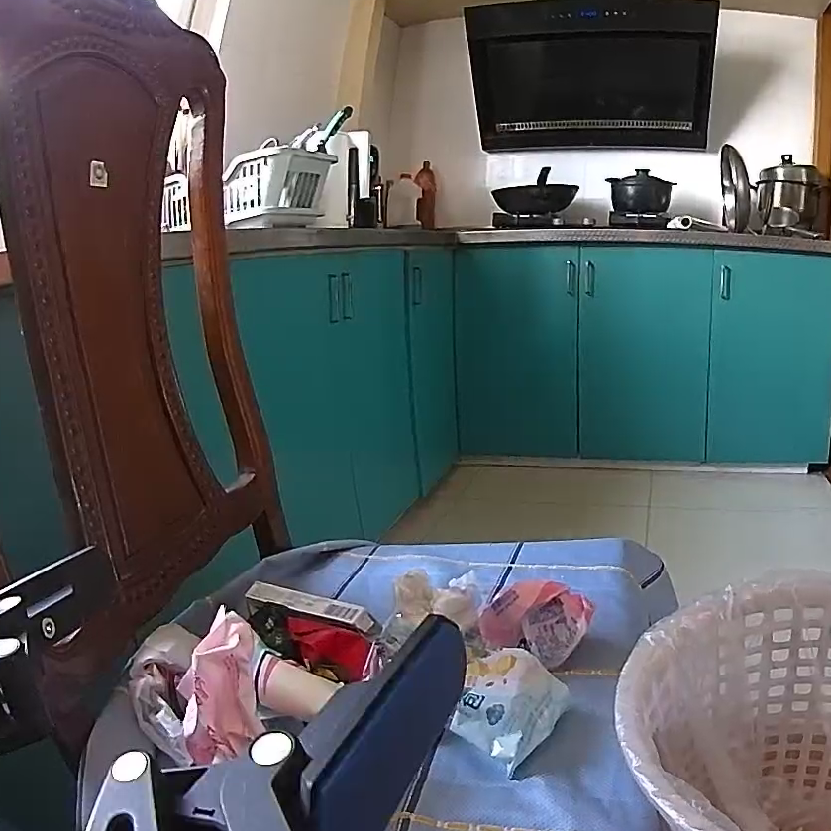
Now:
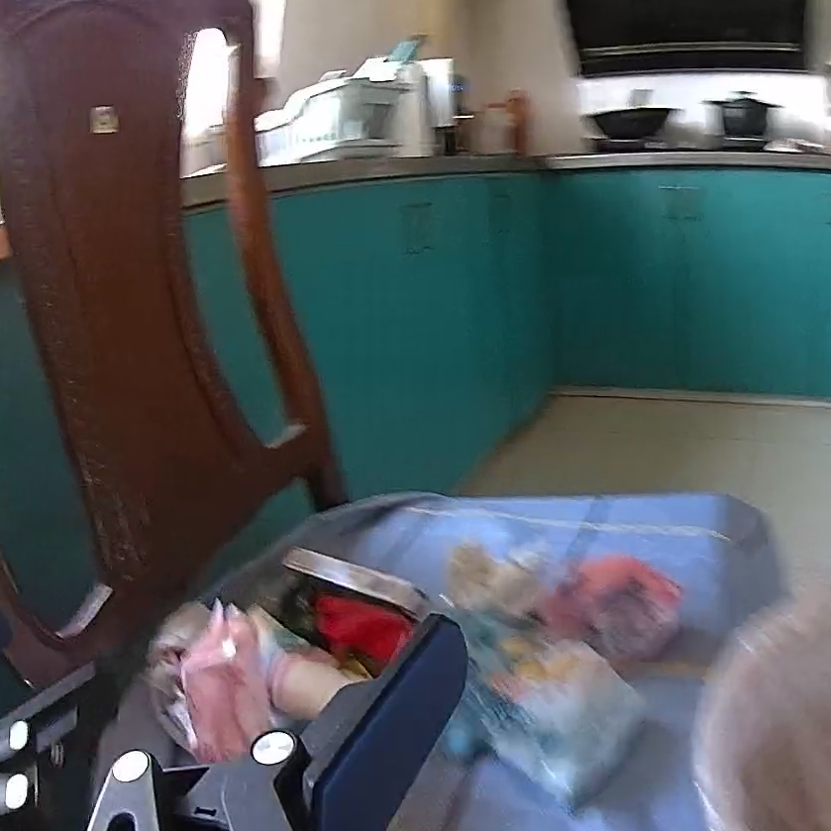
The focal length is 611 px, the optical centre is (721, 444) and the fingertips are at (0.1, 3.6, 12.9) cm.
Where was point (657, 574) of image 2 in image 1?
[576, 595]
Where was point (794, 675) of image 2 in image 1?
[695, 673]
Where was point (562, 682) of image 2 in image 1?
[504, 677]
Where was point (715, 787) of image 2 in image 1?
[640, 747]
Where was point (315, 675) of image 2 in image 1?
[298, 677]
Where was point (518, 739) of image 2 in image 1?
[473, 721]
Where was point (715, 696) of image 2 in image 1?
[632, 679]
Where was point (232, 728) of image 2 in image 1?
[234, 714]
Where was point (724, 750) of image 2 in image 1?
[641, 717]
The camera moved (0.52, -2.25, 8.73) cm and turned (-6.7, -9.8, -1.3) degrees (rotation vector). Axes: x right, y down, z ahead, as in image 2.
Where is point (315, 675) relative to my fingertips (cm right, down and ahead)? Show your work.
Match in image 1: (298, 677)
Lens distortion: too large to triangulate
Estimated depth ≈ 25.2 cm
Right of the camera ≈ -21.4 cm
Down from the camera ≈ 12.1 cm
Offset = (right, down, depth) − fingertips = (-21.4, 12.1, 25.2) − (0.1, 3.6, 12.9) = (-21.5, 8.5, 12.3) cm
Would the fingertips close on that exact spot? no
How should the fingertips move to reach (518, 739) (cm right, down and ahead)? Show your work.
Match in image 1: (473, 721)
Lens distortion: significant, but it mostly cancels in the depth
Without the rotation = (473, 721) rotated by (6.7, 9.8, 1.3) degrees = (591, 623)
Parallax in y = 623 − 739 = -116 px
Pixels from centre = 623 − 444 = 179 px
Depth = (focal length × move down − pixels from centre × move ahead) ÷ parallax = (611 × (-2.25) − 179 × 8.73) ÷ (-116) = (-1374.75 − 1562.67) ÷ (-116) = -2937.42 ÷ (-116) = 25.3 cm
Right of the camera ≈ -9.6 cm
Down from the camera ≈ 14.0 cm
Offset = (right, down, depth) − fingertips = (-9.6, 14.0, 25.3) − (0.1, 3.6, 12.9) = (-9.7, 10.4, 12.4) cm
Would the fingertips close on that exact spot? no
